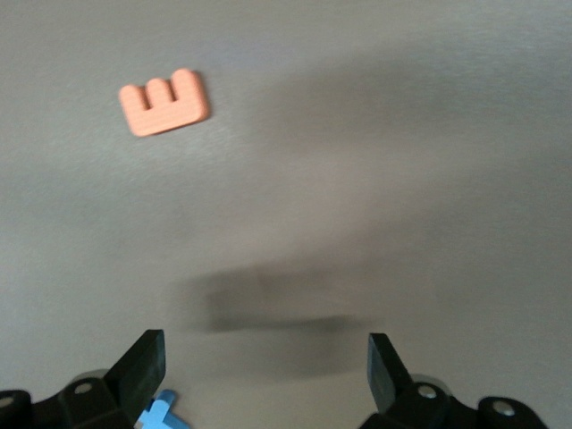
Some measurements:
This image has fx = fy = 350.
Question: How much larger is the depth of pixel (x=349, y=194) than that of pixel (x=514, y=416) (cm)? Leave out the unit.
Answer: 5.8

Question: How much larger is the depth of pixel (x=184, y=412) than that of pixel (x=250, y=167) (cm)? Leave out the unit.
Answer: 4.2

Question: How much larger is the depth of pixel (x=322, y=368) than that of pixel (x=532, y=273) (cm)? Leave out the unit.
Answer: 2.3

